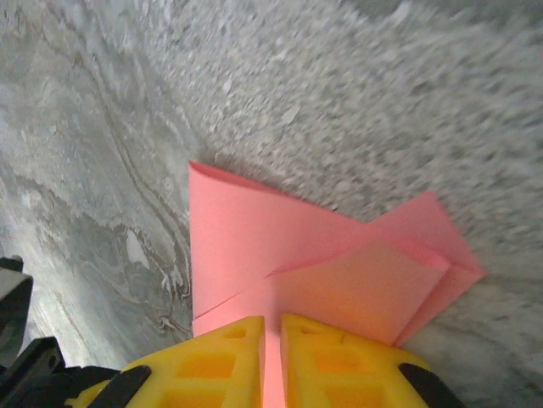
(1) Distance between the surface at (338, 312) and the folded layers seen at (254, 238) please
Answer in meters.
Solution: 0.029 meters.
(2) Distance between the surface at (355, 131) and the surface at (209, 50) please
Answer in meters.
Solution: 0.049 meters.
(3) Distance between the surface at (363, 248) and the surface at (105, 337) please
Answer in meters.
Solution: 0.230 meters.
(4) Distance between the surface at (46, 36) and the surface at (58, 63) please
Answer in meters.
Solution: 0.018 meters.
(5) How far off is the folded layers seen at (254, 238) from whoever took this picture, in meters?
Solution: 0.092 meters.
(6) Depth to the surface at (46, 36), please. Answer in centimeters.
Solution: 17.2 centimeters.
